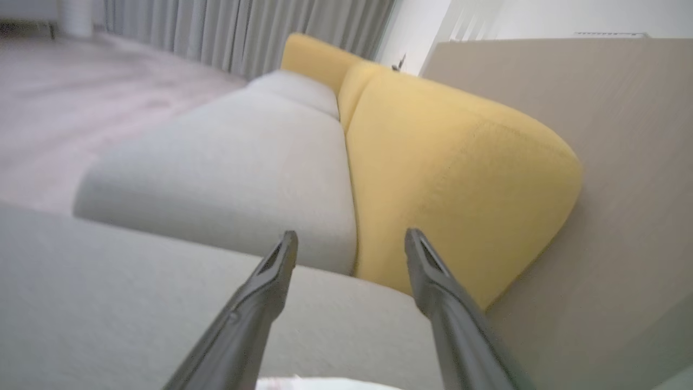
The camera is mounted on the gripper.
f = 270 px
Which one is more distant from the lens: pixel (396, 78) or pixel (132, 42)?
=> Probably pixel (132, 42).
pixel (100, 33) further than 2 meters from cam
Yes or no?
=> Yes.
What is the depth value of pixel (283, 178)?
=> That's 0.64 meters.
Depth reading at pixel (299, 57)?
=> 2.50 meters or so.
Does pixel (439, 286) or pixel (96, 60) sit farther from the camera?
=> Farther: pixel (96, 60)
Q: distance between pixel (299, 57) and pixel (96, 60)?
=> Looks like 1.58 meters.
